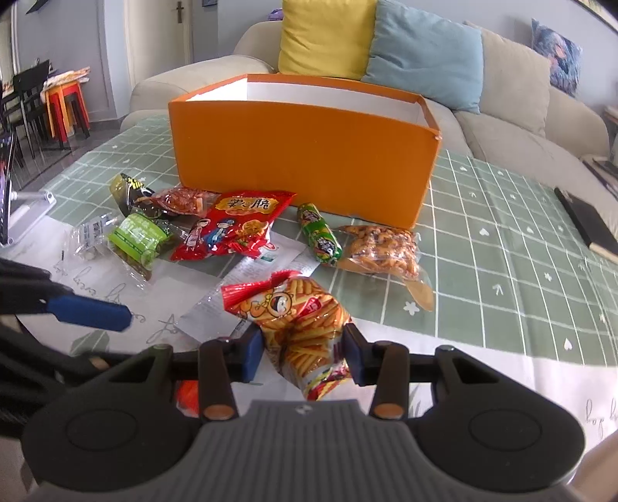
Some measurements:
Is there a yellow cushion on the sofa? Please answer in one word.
Yes
Can you estimate how far the open orange box at (304, 154) is from the green sausage pack at (318, 233)?
About 8.3 cm, straight-line.
How far does the spot at (183, 46) lie from the point of view of this shot?
206.9 cm.
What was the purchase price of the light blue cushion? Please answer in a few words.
The photo cannot show that.
Give the 3D distance separating the green-labelled pack at (135, 239) and the red cartoon bag at (231, 228).
Around 8.6 cm, point to point.
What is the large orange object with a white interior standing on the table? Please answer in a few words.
An open box
Depth estimate for the red cartoon bag at (231, 228), please.
Roughly 24.2 cm from the viewpoint.
